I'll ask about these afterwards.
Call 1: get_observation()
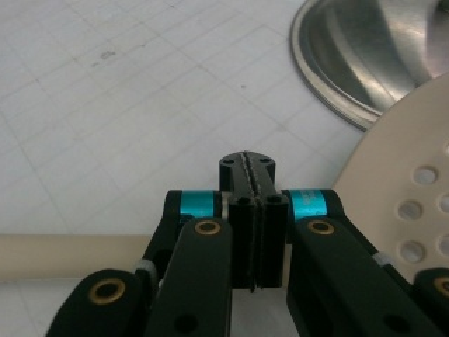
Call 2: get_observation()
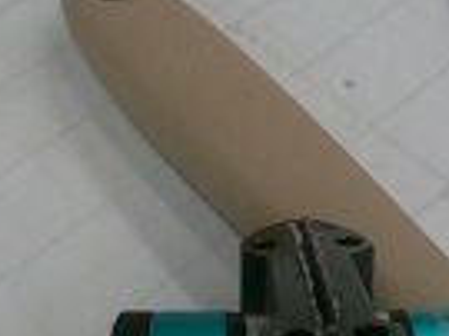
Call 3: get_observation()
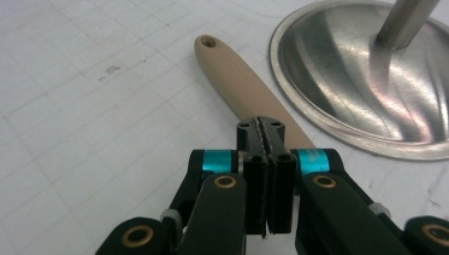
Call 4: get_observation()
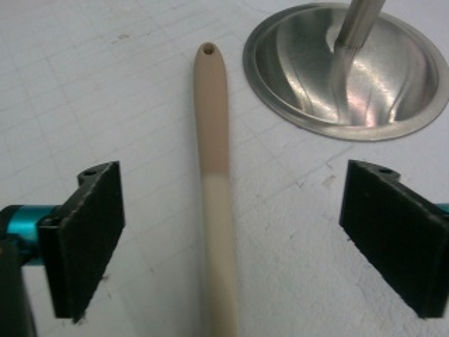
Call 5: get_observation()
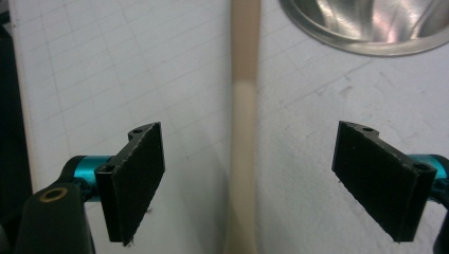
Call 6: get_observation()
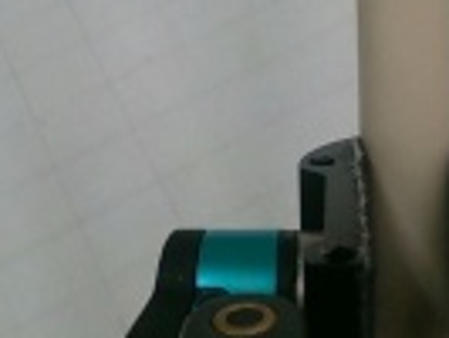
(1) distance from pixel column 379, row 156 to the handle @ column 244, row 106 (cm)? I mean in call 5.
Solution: Roughly 9.3 centimetres in a straight line.
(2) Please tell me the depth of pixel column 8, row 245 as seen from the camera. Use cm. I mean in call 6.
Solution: It's about 20.3 centimetres away.
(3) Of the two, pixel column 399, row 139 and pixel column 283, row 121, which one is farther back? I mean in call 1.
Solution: pixel column 283, row 121
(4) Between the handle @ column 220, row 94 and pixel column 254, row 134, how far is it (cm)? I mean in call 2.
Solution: That's roughly 1.1 centimetres.
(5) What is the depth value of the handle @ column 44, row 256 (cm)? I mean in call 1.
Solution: The handle @ column 44, row 256 sits about 9.3 centimetres away.
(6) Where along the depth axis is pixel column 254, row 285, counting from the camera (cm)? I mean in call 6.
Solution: Somewhere near 7.9 centimetres.
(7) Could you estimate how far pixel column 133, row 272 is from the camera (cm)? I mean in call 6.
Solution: Approximately 19.1 centimetres.
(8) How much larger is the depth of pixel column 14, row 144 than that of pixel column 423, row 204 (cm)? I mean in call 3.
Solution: I'd say 2.1 centimetres.
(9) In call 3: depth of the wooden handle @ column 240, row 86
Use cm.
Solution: The wooden handle @ column 240, row 86 sits about 14.1 centimetres away.
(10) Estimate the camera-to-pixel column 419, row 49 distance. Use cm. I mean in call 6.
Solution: It's about 8.9 centimetres away.
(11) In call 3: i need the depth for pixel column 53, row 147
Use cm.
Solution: Maybe 13.9 centimetres.
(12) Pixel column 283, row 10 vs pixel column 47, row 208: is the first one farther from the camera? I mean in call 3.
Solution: yep
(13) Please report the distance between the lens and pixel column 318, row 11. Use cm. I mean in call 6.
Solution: About 22.2 centimetres.
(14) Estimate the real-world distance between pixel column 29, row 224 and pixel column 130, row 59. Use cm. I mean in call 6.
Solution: My estimate is 5.8 centimetres.
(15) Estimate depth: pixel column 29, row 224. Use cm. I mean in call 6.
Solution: It's about 20.5 centimetres away.
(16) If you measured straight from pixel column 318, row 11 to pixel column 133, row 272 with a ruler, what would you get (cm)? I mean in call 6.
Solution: 9.5 centimetres
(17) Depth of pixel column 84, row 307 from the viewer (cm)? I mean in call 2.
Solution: I'd say 11.7 centimetres.
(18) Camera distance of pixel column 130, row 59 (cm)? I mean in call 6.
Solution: Roughly 22.8 centimetres.
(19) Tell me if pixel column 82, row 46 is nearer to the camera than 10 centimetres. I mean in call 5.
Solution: nope
